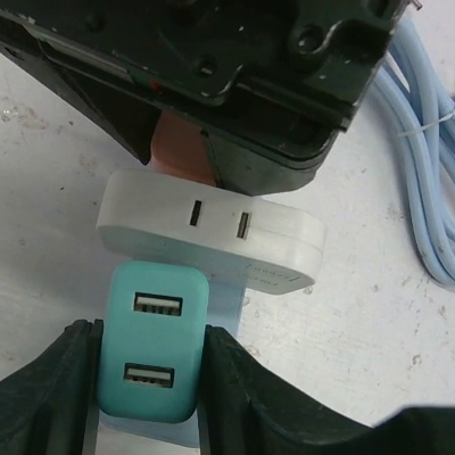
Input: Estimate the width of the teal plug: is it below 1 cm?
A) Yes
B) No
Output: B) No
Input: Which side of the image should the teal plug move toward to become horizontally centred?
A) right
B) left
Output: A) right
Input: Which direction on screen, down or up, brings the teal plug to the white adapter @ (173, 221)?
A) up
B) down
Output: A) up
